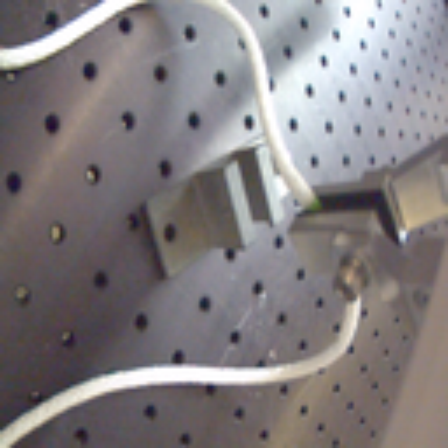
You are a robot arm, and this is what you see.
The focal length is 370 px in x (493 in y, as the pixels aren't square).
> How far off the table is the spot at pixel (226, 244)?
0.016 metres
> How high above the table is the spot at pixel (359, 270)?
0.091 metres
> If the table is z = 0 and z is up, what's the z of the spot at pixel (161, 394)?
0.000 metres
